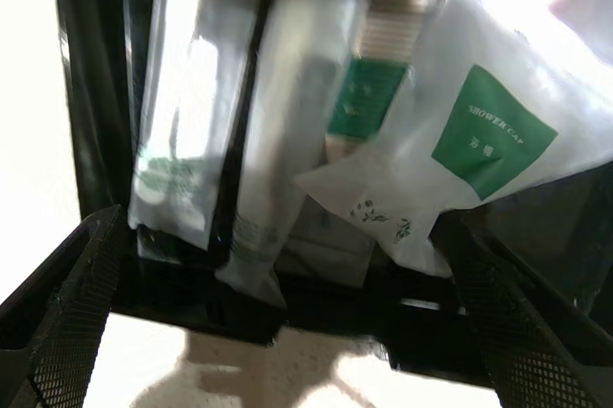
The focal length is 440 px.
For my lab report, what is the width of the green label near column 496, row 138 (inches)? 1.1
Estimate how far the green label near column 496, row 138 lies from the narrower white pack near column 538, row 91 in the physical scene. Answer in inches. 0.6
